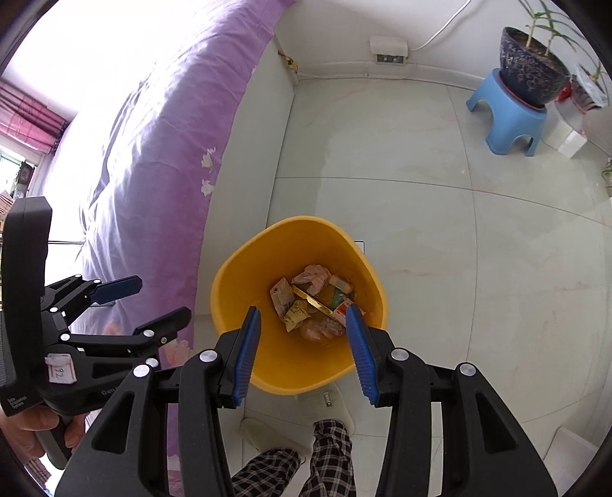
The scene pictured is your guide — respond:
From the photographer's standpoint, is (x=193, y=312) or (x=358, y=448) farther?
(x=358, y=448)

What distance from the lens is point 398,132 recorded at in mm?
683

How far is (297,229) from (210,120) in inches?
10.09

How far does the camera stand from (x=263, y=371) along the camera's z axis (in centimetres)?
29.3

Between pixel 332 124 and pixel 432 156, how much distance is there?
0.364 m

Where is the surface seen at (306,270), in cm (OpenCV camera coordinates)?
(0.2, 3.8, 48.7)

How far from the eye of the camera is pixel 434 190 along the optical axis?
2.024 ft

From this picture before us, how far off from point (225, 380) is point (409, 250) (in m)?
0.624

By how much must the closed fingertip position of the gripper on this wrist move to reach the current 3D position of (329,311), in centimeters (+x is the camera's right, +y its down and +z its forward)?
(4.6, 8.3, 32.8)

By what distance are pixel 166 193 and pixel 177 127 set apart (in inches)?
4.41

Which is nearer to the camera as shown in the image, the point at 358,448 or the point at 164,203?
the point at 164,203

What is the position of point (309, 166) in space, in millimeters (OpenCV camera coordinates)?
(13, -278, 736)

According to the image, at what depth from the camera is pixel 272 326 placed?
430 mm

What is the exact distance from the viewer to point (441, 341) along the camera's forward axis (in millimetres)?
534

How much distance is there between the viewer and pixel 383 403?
67mm

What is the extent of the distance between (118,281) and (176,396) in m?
0.158

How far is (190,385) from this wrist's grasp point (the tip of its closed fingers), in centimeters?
7.8

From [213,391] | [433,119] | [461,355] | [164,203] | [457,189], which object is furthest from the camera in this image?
[433,119]

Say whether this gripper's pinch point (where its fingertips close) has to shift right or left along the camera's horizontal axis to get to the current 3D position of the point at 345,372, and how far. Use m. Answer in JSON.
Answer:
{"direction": "right", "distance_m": 0.047}

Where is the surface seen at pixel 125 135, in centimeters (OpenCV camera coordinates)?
(-35.3, -22.8, 31.8)

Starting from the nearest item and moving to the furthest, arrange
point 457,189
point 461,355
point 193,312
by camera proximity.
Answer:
point 193,312, point 461,355, point 457,189

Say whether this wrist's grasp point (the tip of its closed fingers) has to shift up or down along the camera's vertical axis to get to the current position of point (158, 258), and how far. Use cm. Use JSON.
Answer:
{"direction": "up", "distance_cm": 2.7}

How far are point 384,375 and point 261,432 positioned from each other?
72.3cm

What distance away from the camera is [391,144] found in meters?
0.680

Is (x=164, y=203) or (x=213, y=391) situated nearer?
(x=213, y=391)

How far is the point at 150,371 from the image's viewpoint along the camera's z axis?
2.57 inches

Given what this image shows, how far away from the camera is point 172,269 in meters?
0.308
